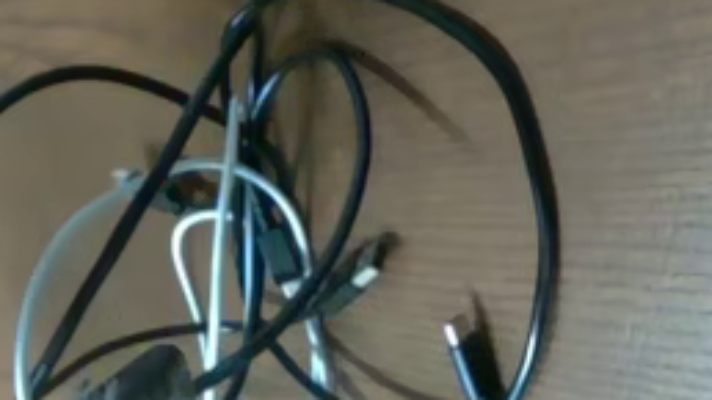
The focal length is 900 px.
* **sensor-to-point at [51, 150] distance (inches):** 19.4
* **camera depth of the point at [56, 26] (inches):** 18.0
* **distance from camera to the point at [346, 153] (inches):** 12.1
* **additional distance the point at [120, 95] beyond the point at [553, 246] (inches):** 6.9
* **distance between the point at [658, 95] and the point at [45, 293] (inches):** 16.7
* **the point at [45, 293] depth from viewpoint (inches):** 21.4
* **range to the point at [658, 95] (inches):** 8.3
